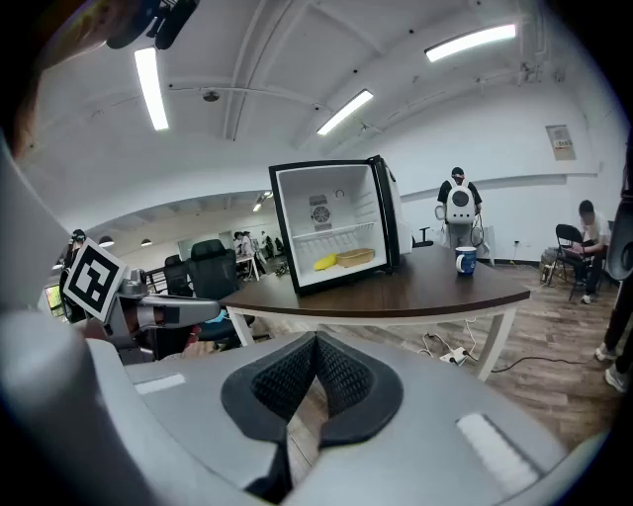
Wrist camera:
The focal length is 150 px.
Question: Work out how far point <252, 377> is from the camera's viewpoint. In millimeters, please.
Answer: That's 55 mm.

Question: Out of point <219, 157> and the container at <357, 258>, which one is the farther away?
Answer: I'd go with point <219, 157>.

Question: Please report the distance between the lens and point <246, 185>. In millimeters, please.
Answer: It's about 3210 mm away.

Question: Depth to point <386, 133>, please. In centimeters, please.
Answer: About 283.6 cm from the camera.

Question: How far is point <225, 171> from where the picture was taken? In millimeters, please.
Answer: Roughly 2843 mm.

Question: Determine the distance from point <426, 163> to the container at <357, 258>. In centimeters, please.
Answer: Approximately 332.1 cm.

